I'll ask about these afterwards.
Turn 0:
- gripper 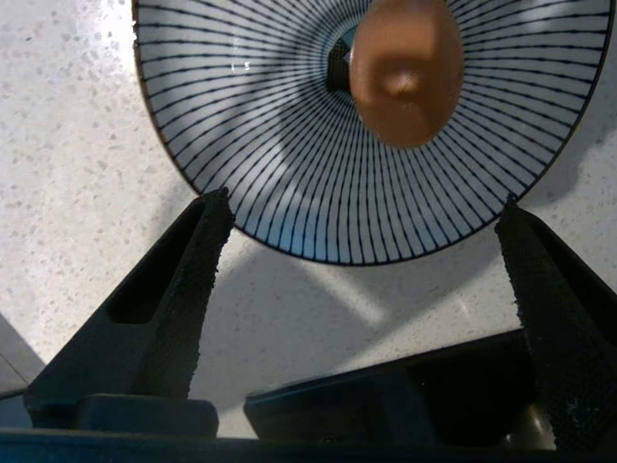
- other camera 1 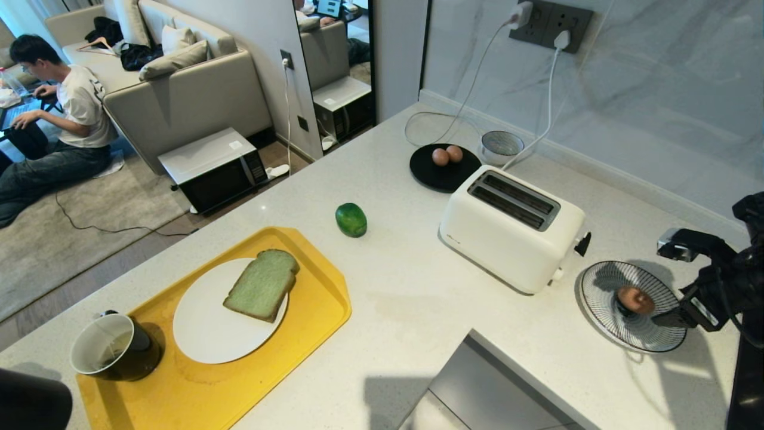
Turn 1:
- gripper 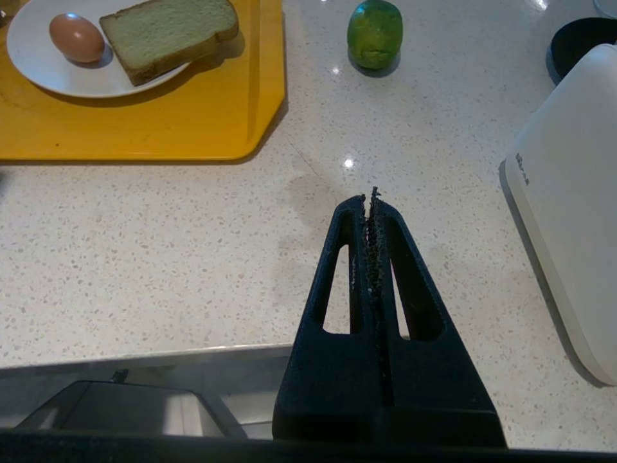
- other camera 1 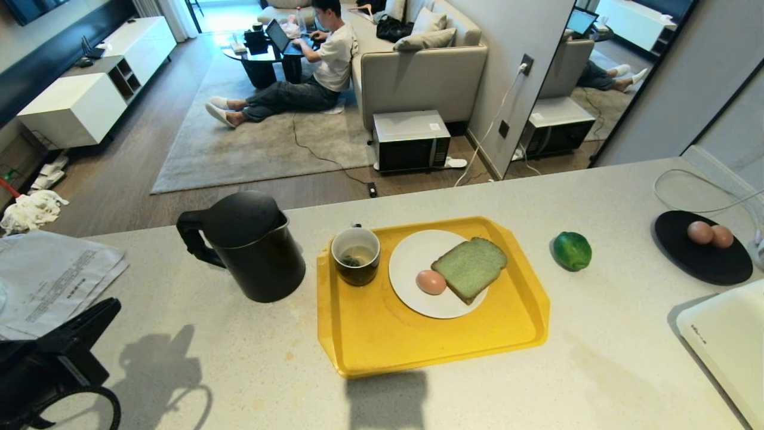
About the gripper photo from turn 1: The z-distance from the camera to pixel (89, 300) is 33.3cm.
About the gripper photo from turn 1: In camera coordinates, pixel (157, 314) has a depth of 33.0cm.
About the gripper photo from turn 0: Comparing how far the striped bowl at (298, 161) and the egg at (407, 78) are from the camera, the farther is the striped bowl.
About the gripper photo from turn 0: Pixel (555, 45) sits 16.9cm from the camera.
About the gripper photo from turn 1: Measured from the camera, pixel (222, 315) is 33.3cm away.
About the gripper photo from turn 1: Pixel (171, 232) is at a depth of 36.5cm.
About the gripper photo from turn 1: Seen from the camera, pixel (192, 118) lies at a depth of 42.7cm.
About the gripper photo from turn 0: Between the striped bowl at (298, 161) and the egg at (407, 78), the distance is 6.8cm.
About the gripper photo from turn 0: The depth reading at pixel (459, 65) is 14.9cm.
